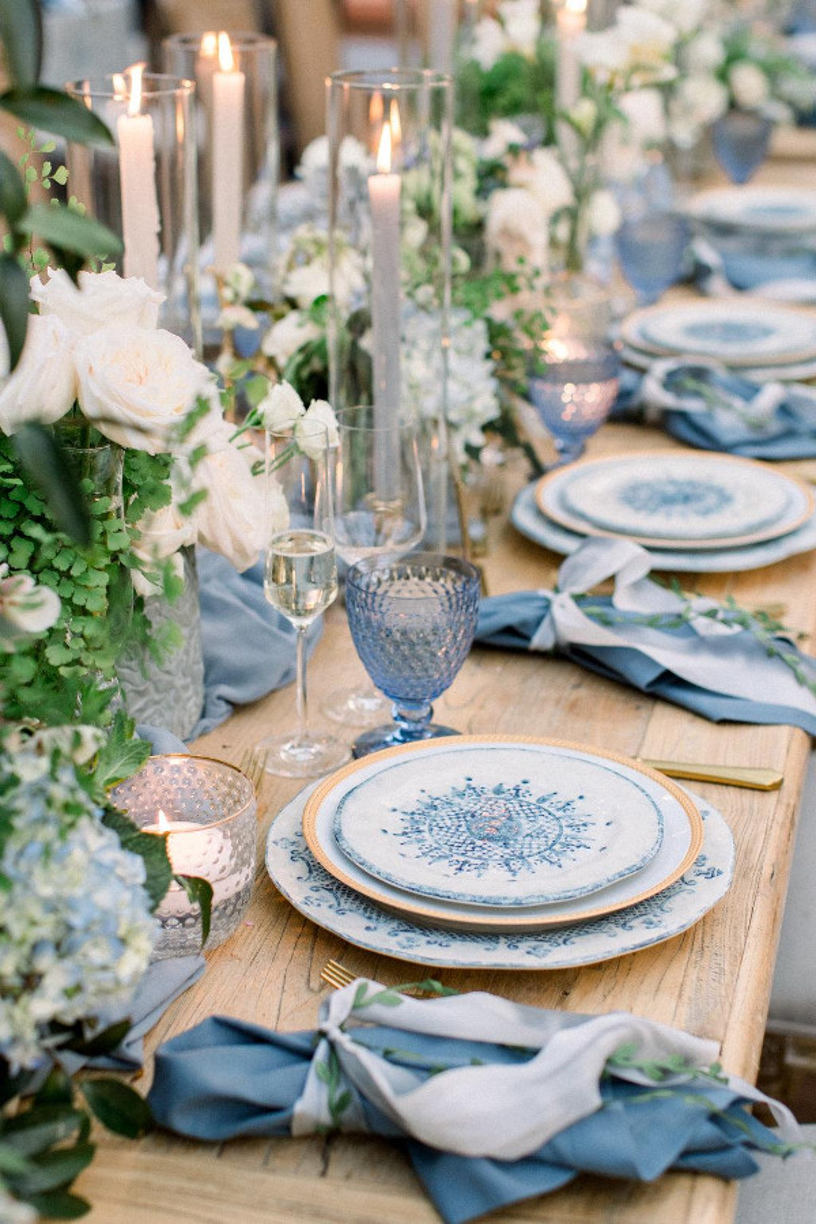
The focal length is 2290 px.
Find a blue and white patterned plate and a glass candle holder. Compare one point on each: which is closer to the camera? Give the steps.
Blue and white patterned plate: pixel (495, 949), depth ≈ 138.7 cm
Glass candle holder: pixel (393, 261), depth ≈ 181.3 cm
Compare the depths: 138.7 < 181.3
Closer: blue and white patterned plate
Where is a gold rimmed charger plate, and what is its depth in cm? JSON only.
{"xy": [472, 913], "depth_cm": 140.5}
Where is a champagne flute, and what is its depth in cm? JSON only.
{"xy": [301, 578], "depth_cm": 159.5}
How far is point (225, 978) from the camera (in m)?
1.406
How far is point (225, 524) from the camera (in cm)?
156.7
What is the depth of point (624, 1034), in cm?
128.5
